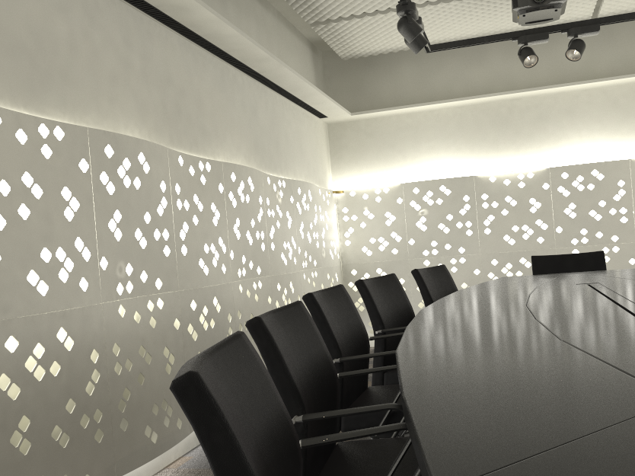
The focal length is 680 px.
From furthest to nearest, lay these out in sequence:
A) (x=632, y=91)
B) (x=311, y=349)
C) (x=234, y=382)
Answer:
(x=632, y=91), (x=311, y=349), (x=234, y=382)

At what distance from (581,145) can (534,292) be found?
10.8ft

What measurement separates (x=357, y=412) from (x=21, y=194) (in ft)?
4.53

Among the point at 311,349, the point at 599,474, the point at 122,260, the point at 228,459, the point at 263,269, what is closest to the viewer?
the point at 599,474

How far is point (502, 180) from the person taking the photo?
5.55 meters

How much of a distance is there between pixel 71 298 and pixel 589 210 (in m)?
4.29

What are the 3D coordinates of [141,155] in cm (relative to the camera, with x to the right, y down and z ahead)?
(-77, -36, 298)

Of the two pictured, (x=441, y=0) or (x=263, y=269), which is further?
(x=441, y=0)

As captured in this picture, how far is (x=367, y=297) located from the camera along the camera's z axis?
2759 millimetres

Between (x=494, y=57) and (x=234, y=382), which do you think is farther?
(x=494, y=57)

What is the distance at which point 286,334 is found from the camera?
5.30ft

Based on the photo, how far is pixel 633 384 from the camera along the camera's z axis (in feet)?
3.16

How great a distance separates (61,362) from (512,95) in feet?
14.3

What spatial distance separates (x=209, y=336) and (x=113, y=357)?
0.81 meters

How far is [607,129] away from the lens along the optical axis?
544 cm

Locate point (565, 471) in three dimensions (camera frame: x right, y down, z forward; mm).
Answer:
(235, 221, 634)

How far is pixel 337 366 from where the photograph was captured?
210 centimetres

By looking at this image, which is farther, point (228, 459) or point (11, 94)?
point (11, 94)

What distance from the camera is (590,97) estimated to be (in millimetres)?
5478

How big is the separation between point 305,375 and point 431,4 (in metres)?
3.66

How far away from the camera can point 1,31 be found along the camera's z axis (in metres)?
2.21

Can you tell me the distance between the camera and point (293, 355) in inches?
62.2

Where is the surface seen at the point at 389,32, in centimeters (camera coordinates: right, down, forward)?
(55, -156, 515)
